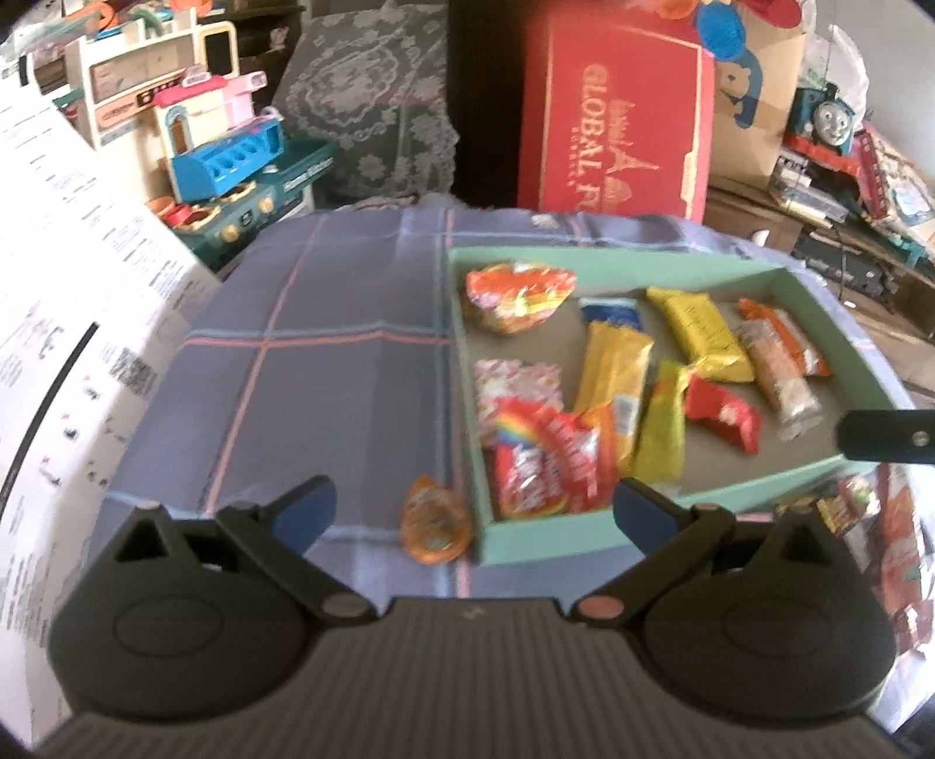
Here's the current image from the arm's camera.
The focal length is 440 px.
The small orange jelly cup measures 44 millimeters across.
